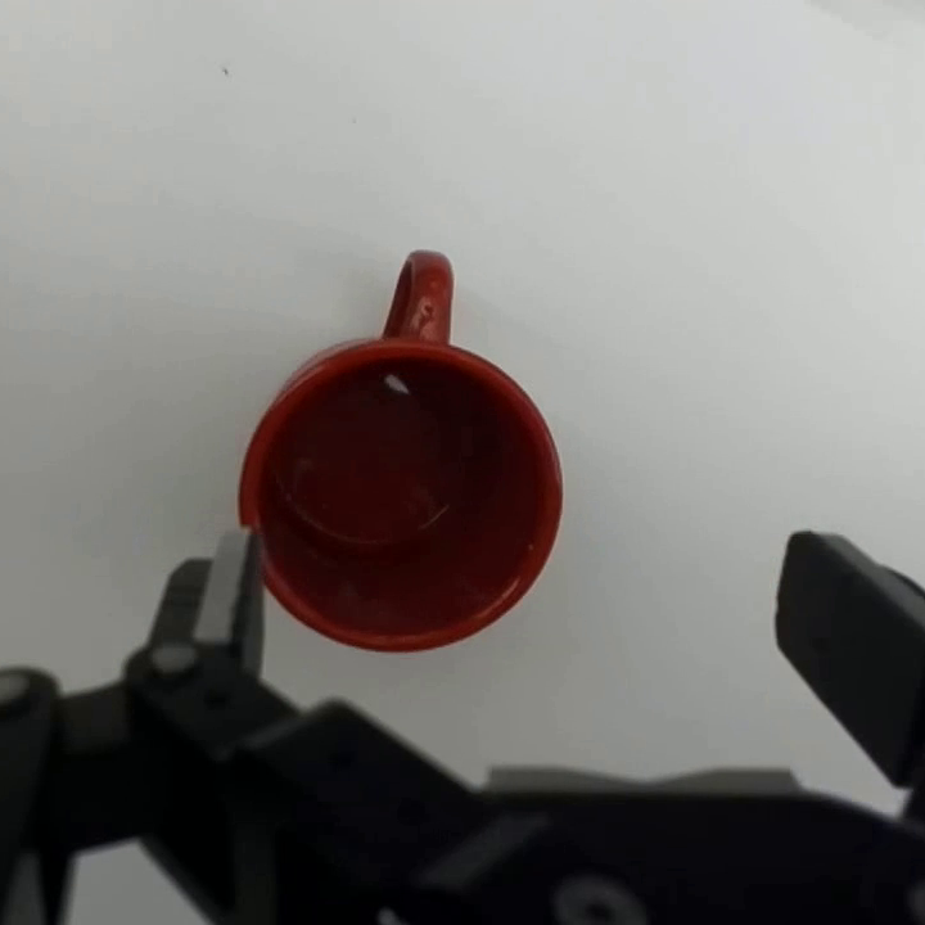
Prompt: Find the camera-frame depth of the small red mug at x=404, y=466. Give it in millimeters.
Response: 345 millimeters.

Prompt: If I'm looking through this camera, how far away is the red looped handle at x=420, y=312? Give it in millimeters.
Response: 271 millimeters.

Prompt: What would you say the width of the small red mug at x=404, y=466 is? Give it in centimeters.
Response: 9.3 centimeters.

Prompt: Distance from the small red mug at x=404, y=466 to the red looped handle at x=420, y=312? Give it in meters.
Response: 0.086 meters.

